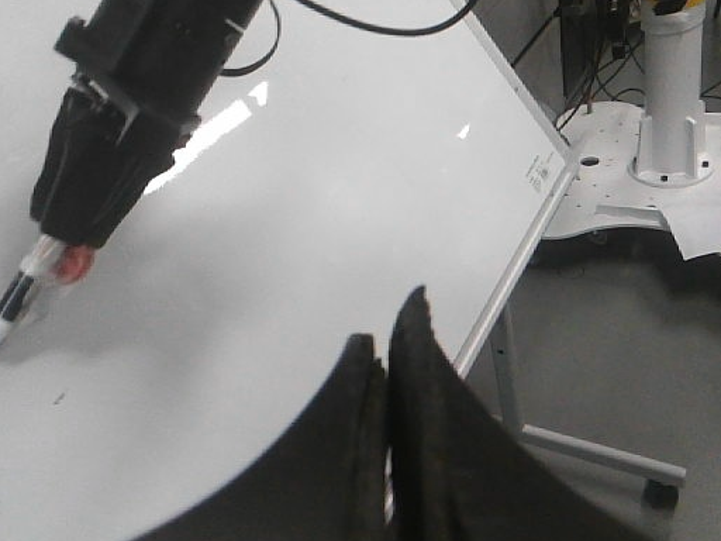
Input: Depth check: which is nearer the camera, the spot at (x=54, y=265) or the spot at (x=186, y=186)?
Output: spot at (x=54, y=265)
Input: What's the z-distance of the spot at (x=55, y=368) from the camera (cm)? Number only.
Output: 40.8
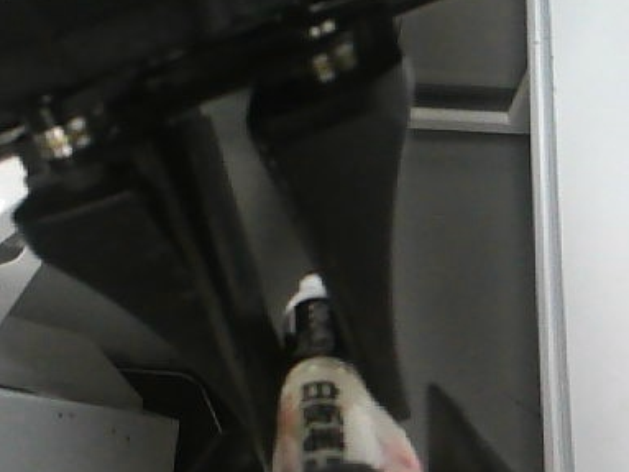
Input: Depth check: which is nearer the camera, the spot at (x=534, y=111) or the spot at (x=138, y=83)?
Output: spot at (x=138, y=83)
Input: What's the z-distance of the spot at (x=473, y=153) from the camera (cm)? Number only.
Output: 119.8
